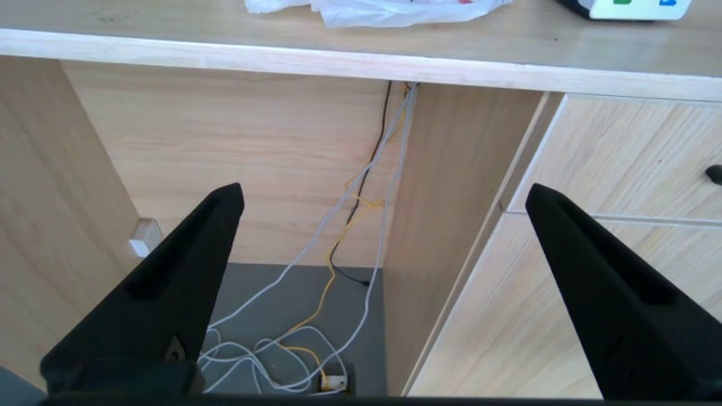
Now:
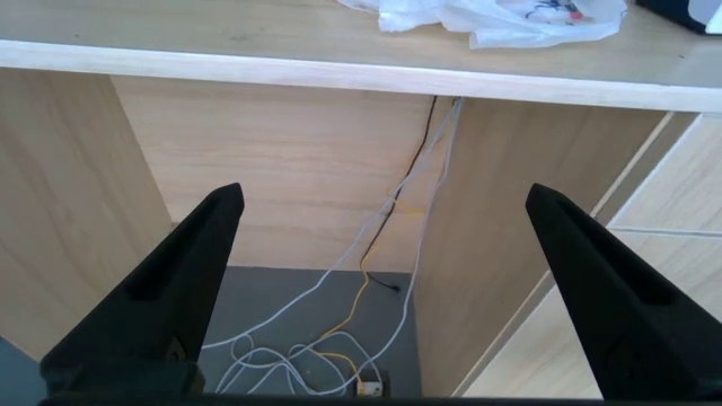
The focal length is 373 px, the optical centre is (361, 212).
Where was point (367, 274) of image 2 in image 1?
[333, 269]
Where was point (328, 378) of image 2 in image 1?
[293, 372]
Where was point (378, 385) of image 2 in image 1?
[343, 378]
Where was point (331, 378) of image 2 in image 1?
[296, 372]
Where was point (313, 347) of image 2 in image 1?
[279, 342]
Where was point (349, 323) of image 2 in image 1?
[316, 317]
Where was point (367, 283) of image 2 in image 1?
[333, 278]
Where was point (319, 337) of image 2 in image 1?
[286, 332]
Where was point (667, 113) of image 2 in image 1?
[542, 93]
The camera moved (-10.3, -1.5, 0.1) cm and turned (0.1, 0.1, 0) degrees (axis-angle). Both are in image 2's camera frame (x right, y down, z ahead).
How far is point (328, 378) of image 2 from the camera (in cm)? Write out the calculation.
In image 1: (293, 372)
Lens distortion: small
With the camera's turn undone = (293, 372) rotated by (-0.1, -0.1, 0) degrees = (292, 373)
Shift in x = 292 - 328 = -36 px
Pixels from centre = 292 - 361 = -69 px
Depth = (focal length · move right - pixels from centre · move ahead) / shift = (373 · (-10.3) - (-69) · 0.1) / (-36) = (-3841.9 - (-6.9)) / (-36) = -3835 / (-36) = 106.5 cm
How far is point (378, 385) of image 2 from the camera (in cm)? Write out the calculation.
In image 1: (343, 378)
Lens distortion: small
With the camera's turn undone = (343, 378) rotated by (-0.1, -0.1, 0) degrees = (342, 379)
Shift in x = 342 - 378 = -36 px
Pixels from centre = 342 - 361 = -19 px
Depth = (focal length · move right - pixels from centre · move ahead) / shift = (373 · (-10.3) - (-19) · 0.1) / (-36) = (-3841.9 - (-1.9)) / (-36) = -3840 / (-36) = 106.7 cm
